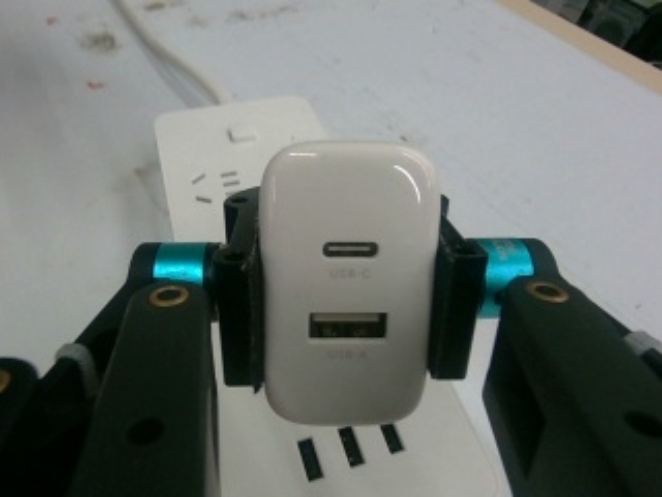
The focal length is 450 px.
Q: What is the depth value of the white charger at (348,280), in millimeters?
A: Approximately 91 mm.
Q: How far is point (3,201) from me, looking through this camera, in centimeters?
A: Roughly 22.3 cm from the viewpoint.
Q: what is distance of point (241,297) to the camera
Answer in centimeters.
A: About 8.6 cm from the camera.
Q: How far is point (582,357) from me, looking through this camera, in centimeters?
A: Point (582,357) sits about 6.5 cm away.
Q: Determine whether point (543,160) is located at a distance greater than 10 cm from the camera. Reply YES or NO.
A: YES.
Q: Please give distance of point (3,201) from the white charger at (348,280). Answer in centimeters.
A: Approximately 22.2 cm.
